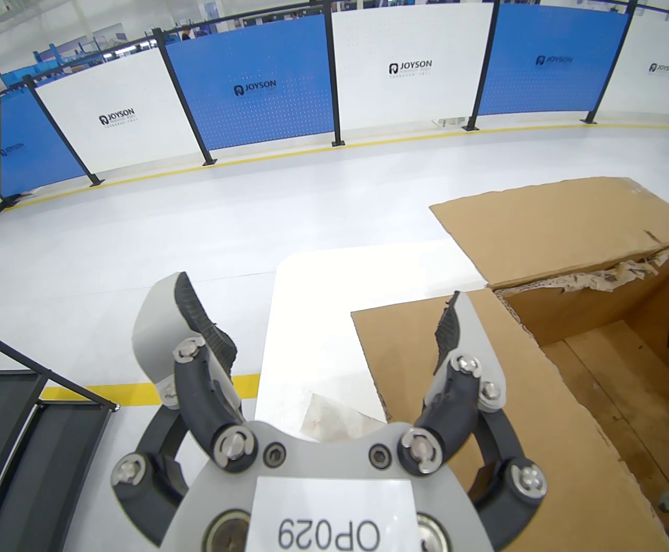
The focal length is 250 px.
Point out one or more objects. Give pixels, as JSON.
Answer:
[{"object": "white label", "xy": [319, 525]}]

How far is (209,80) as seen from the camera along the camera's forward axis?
2.195 metres

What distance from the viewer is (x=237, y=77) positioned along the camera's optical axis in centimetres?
219.6

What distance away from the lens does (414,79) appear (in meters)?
2.272

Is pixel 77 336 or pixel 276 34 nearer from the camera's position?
pixel 77 336

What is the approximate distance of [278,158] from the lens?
8.384 ft

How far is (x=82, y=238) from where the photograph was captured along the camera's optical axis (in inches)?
74.08

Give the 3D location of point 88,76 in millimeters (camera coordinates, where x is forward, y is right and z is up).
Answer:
(2059, -2184, 1903)

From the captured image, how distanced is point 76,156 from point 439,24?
3831mm

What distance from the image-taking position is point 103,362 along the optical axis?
112.5cm

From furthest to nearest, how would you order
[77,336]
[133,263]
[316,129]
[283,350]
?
[316,129] > [133,263] > [77,336] > [283,350]

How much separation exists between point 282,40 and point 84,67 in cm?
183.3

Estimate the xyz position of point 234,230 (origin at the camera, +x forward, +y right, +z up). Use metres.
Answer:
(1.731, -0.619, 0.358)

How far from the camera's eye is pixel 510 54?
6.990 ft

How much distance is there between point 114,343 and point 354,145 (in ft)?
8.530

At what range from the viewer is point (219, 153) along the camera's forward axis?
2.647 meters

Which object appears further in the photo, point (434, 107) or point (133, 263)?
point (434, 107)

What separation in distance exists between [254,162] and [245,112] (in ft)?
1.533
